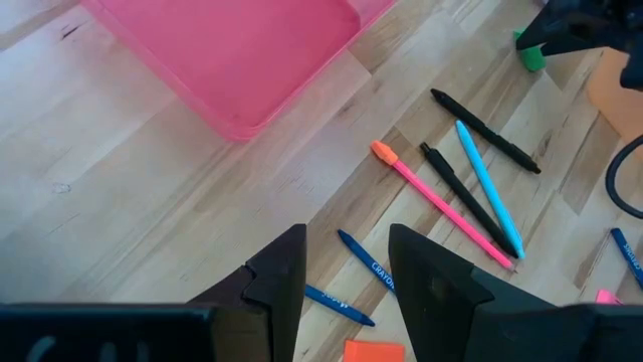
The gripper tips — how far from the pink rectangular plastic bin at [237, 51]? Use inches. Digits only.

8.1

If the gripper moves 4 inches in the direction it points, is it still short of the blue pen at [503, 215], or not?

Yes

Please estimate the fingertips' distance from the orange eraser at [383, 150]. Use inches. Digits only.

7.0

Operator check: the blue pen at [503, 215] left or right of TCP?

right

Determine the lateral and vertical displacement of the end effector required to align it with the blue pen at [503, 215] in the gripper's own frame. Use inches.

right 6.4; down 3.1

